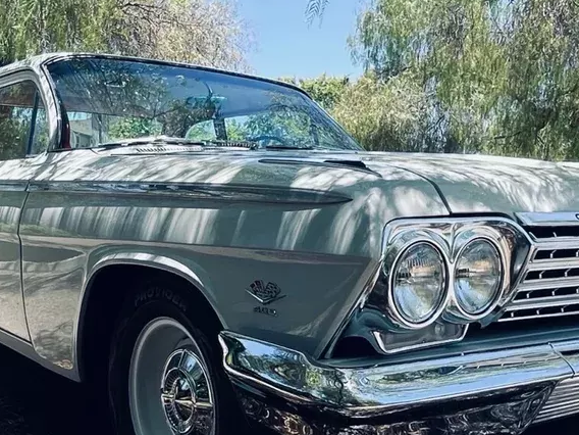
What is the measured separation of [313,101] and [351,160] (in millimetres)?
1999

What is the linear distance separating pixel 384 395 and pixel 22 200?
203cm

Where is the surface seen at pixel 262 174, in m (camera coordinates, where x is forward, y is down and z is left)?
(2.38, -0.13, 0.08)

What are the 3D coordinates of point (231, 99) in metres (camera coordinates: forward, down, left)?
(3.89, -0.58, 0.29)

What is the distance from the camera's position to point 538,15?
15.1 metres

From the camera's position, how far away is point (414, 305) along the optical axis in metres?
2.13

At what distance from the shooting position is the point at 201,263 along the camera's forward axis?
2402 mm

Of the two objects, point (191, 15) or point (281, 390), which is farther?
point (191, 15)

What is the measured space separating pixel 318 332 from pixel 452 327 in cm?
38

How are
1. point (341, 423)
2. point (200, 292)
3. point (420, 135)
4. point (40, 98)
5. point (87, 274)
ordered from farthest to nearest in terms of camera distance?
point (420, 135) > point (40, 98) > point (87, 274) > point (200, 292) > point (341, 423)

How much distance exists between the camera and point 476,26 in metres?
15.8

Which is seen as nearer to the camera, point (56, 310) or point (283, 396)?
point (283, 396)

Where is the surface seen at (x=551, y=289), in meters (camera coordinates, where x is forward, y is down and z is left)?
(2.45, 0.22, -0.78)

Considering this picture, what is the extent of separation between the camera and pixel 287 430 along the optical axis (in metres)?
2.08

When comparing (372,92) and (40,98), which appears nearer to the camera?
(40,98)

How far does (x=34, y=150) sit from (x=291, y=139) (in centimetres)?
121

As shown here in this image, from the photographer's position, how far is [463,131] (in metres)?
20.7

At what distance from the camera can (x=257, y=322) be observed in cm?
222

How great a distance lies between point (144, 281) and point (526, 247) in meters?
1.27

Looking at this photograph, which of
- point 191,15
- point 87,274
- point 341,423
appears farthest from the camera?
point 191,15

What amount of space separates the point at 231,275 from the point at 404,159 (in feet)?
2.57

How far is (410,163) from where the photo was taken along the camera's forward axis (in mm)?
2595

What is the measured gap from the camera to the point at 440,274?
213cm
